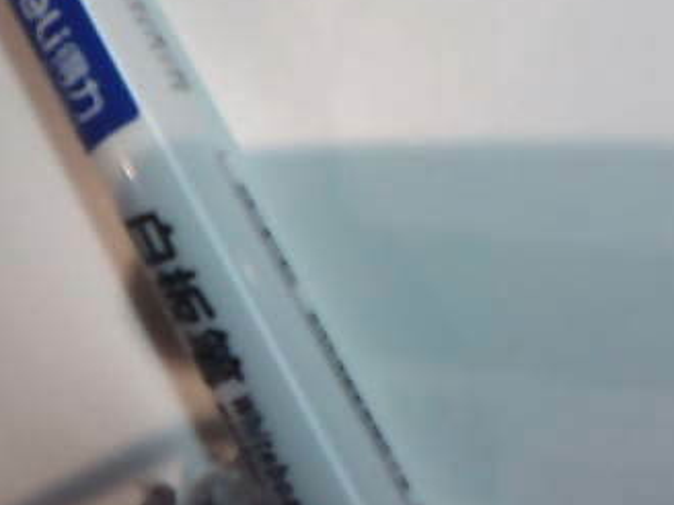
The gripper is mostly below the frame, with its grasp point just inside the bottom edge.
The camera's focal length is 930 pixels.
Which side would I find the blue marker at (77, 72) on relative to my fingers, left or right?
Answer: Left.
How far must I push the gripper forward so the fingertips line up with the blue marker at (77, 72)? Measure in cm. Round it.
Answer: About 3 cm.
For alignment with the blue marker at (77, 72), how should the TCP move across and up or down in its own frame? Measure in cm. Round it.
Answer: Left 1 cm and up 3 cm.
